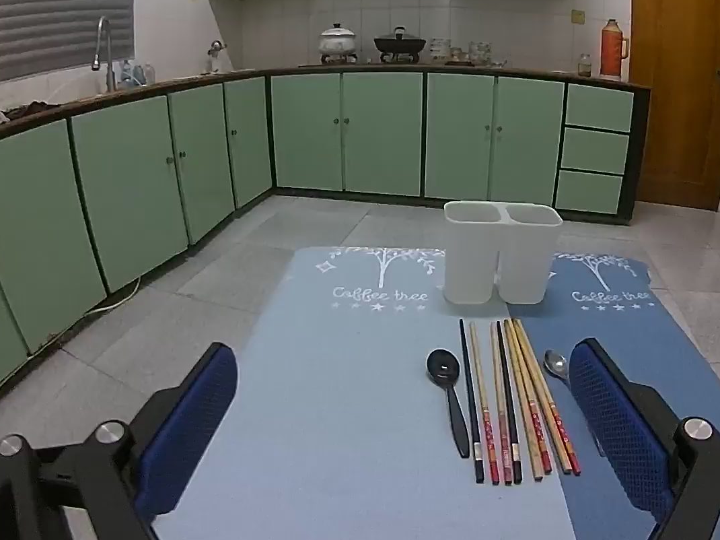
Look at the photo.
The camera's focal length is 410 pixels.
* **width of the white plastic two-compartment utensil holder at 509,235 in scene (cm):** 14.3
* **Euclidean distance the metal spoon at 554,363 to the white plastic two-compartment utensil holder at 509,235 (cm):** 16.8
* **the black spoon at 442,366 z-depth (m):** 0.417
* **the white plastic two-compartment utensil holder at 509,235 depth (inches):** 19.9
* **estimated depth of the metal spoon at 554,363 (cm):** 42.0
